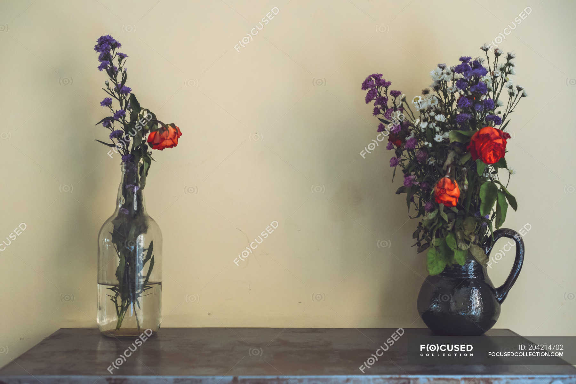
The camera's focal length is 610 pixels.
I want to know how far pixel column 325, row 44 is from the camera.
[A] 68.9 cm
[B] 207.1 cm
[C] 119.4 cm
C
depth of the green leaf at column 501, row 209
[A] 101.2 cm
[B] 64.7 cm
A
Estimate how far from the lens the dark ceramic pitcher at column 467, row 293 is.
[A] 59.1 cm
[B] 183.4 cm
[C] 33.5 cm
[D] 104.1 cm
D
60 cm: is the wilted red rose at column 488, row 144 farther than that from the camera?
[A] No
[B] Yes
B
